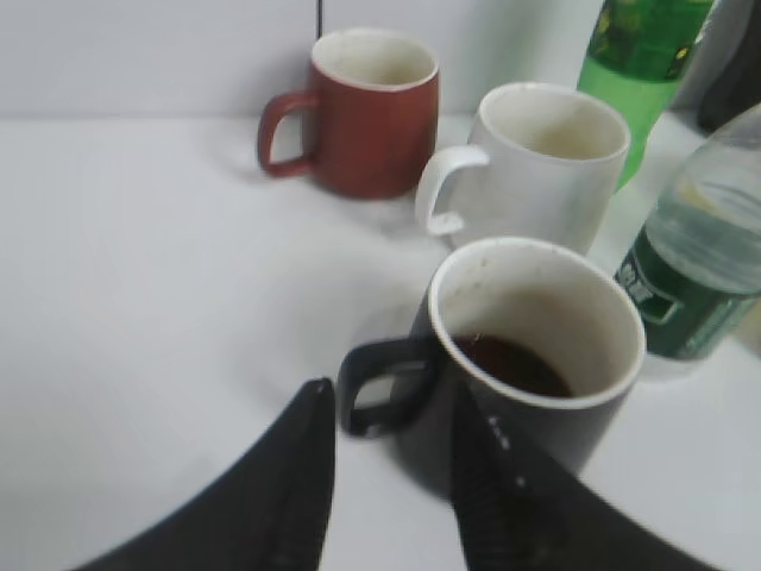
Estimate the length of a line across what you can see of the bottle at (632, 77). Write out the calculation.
Real size: about 5.6 cm
Edge pixels: (586, 55), (672, 96)
Size in the image = sqrt((672 - 586)^2 + (96 - 55)^2) = 95 px
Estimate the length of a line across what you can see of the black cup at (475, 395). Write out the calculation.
Real size: about 11.6 cm
Edge pixels: (420, 477), (572, 252)
Size in the image = sqrt((572 - 420)^2 + (477 - 252)^2) = 272 px
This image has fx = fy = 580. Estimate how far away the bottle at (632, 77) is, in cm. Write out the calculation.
Depth = focal length * real size / size in the image = 580 * 5.6 / 95 = 34.2 cm
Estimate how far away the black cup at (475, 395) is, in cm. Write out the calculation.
Depth = focal length * real size / size in the image = 580 * 11.6 / 272 = 24.7 cm
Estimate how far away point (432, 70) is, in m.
0.354
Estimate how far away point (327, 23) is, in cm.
41.0
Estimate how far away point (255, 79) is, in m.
0.427
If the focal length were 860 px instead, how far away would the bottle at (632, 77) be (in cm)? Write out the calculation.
Depth = focal length * real size / size in the image = 860 * 5.6 / 95 = 50.7 cm
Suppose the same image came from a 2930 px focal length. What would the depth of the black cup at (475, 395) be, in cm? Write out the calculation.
Depth = focal length * real size / size in the image = 2930 * 11.6 / 272 = 125.0 cm
